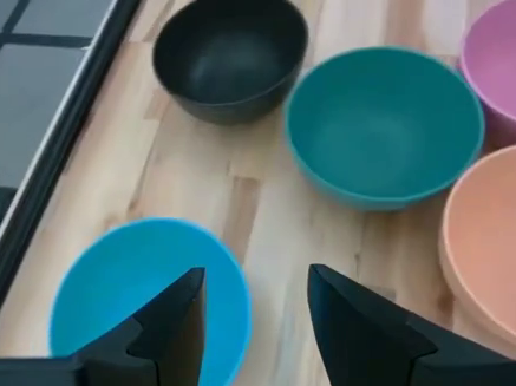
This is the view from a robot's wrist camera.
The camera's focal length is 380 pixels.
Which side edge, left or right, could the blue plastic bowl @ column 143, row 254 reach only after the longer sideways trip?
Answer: Right
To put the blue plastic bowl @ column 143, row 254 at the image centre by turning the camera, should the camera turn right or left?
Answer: Left
